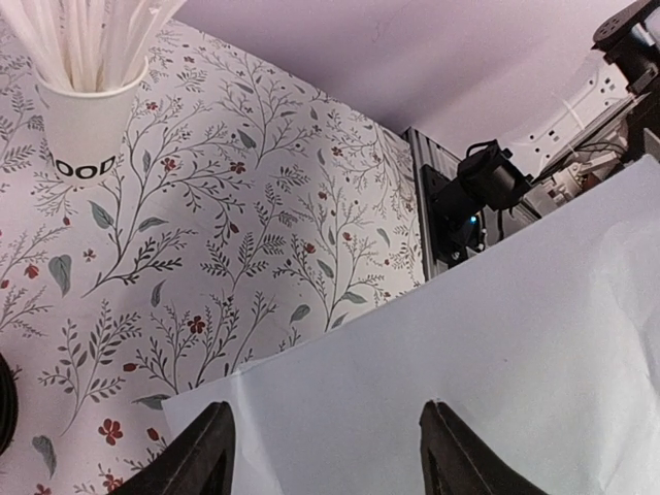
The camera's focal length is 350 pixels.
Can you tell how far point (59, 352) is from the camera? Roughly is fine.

0.18 metres.

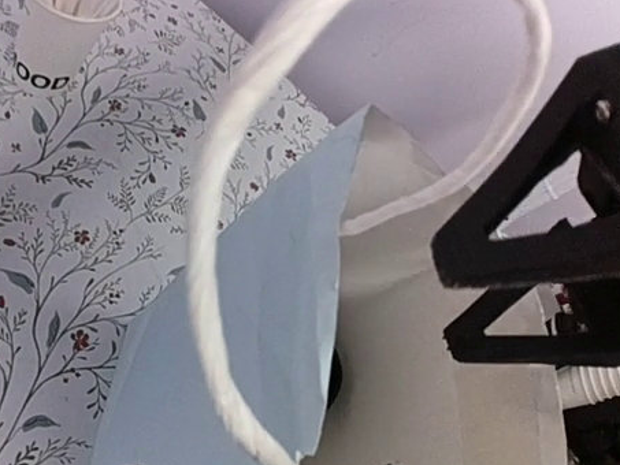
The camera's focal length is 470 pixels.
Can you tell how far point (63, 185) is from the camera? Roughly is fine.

0.36 metres.

